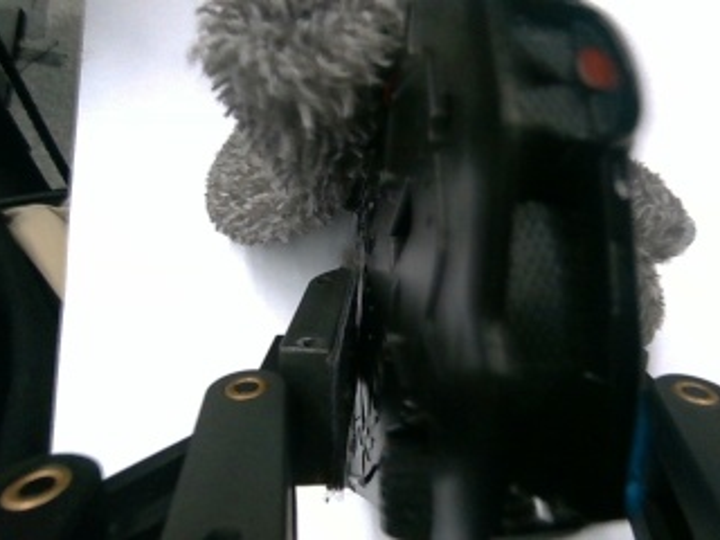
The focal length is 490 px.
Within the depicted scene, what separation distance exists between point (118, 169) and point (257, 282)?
0.084 meters

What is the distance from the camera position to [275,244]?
20.2 centimetres

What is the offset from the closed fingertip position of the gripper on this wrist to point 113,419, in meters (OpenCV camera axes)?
(-0.102, 0.046, 0.064)

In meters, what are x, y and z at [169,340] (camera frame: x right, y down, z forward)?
(-0.071, 0.026, 0.187)

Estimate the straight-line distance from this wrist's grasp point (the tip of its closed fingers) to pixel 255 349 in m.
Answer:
0.094

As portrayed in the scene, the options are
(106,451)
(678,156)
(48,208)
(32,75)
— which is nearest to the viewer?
(106,451)

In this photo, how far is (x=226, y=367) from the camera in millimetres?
182

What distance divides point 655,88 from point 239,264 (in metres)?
0.219

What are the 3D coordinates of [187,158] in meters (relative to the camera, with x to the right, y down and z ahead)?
(-0.076, -0.049, 0.221)

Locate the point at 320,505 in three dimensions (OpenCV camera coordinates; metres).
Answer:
(-0.013, 0.078, 0.162)

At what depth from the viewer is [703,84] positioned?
236 mm

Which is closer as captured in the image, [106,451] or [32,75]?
[106,451]

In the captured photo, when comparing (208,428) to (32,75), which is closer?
(208,428)

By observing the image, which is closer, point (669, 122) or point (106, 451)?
point (106, 451)

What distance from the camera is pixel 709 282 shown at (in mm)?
192

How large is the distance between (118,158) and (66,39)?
120.4cm

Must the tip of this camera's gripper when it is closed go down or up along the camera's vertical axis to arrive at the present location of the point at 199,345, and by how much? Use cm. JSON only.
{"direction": "down", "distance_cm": 2.2}

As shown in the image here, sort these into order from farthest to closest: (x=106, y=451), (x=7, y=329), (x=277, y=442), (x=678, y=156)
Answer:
1. (x=7, y=329)
2. (x=678, y=156)
3. (x=106, y=451)
4. (x=277, y=442)

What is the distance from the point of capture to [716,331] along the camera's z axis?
0.184 m

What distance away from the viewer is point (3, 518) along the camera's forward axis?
50mm

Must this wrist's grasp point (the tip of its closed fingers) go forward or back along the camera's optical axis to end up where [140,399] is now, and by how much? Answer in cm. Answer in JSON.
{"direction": "forward", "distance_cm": 6.6}

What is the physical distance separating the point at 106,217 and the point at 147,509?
17.4 cm

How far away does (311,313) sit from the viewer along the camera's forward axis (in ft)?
0.277

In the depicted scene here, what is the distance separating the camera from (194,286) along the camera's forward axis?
195 mm

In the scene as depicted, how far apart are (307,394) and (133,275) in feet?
0.489

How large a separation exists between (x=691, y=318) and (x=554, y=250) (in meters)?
0.175

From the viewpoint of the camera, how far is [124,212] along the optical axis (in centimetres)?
21.0
